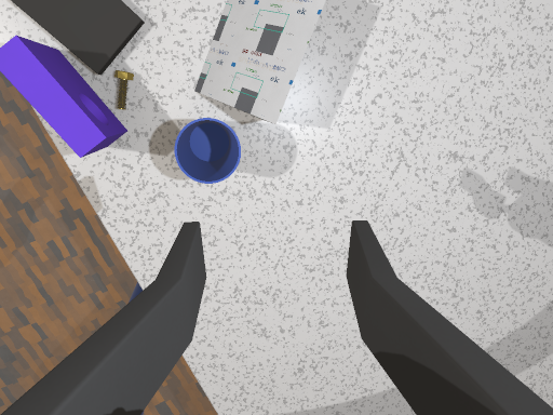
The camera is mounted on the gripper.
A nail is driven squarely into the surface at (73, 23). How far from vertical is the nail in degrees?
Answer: Roughly 0 deg.
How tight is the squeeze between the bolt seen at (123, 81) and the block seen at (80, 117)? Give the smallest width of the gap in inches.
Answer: Roughly 0.4 inches.
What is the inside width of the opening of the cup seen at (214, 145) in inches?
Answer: Roughly 2.5 inches.
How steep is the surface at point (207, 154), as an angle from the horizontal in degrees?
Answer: Roughly 1 deg.
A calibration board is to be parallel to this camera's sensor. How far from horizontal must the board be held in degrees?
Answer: Roughly 17 deg.
